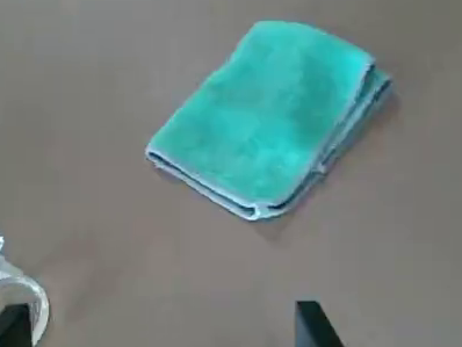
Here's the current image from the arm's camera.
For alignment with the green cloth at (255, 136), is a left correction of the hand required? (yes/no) No
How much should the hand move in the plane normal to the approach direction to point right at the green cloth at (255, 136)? Shift 0.051 meters right and 0.044 meters up.
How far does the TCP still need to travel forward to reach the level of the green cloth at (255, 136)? About 0.155 meters along the axis.
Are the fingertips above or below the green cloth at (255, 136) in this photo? In the photo, the fingertips are below the green cloth at (255, 136).
